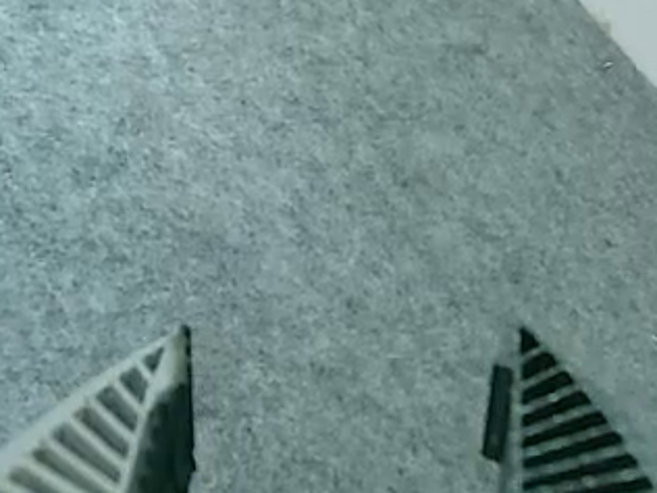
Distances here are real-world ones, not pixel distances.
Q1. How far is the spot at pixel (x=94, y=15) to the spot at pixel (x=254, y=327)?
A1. approx. 13.6 cm

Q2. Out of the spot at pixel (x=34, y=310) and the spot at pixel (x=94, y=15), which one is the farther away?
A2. the spot at pixel (x=94, y=15)

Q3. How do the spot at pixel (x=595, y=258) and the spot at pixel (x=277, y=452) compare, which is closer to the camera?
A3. the spot at pixel (x=277, y=452)

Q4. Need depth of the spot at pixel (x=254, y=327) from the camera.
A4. approx. 29.1 cm

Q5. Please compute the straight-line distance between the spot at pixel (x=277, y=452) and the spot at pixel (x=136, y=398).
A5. approx. 16.0 cm

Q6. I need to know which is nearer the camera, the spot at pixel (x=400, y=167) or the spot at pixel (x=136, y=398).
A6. the spot at pixel (x=136, y=398)

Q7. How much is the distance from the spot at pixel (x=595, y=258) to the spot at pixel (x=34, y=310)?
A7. approx. 23.2 cm

